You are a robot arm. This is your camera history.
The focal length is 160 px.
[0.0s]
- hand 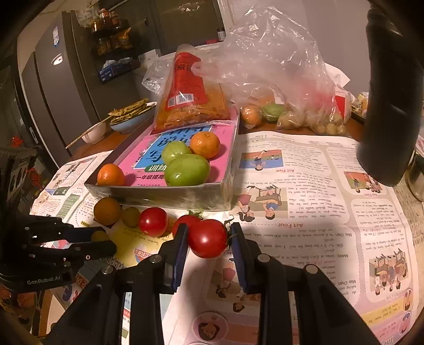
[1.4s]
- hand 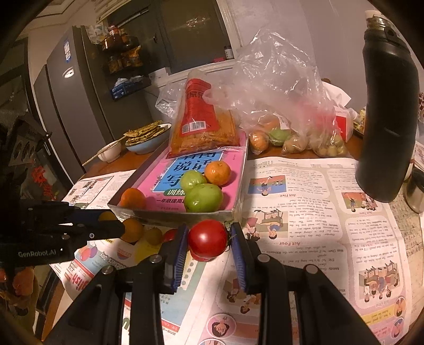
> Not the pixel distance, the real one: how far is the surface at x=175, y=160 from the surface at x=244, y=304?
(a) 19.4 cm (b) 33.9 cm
(b) 33.9 cm
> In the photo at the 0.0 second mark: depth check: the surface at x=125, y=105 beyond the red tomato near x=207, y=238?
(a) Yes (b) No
(a) Yes
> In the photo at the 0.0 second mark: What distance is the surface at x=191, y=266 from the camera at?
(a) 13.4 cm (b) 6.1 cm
(a) 13.4 cm
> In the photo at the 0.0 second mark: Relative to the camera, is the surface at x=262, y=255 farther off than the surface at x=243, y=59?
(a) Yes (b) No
(b) No
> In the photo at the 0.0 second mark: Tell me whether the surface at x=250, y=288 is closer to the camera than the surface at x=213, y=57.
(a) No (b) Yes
(b) Yes
